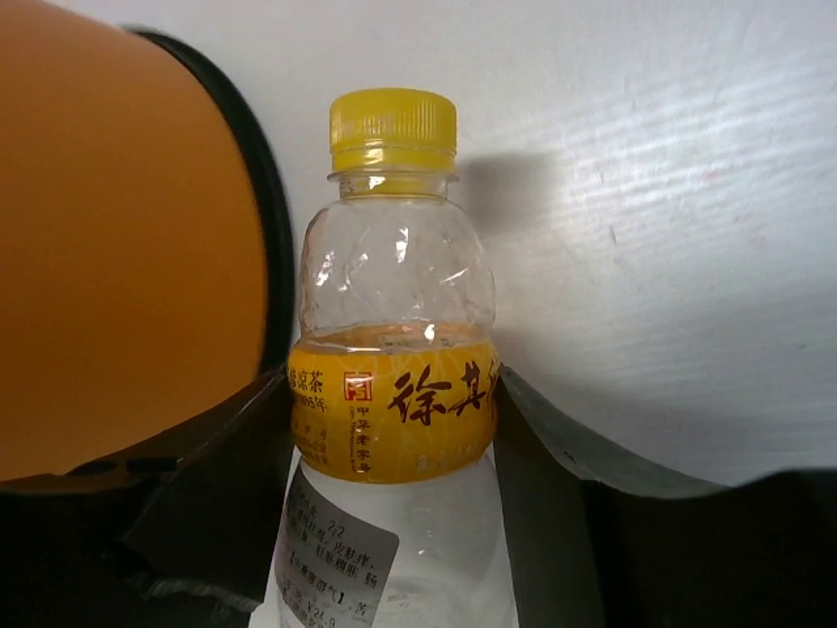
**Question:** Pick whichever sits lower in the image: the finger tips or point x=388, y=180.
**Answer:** the finger tips

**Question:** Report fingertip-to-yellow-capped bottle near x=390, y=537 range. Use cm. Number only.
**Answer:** 4.8

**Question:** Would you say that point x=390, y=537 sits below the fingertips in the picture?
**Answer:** yes

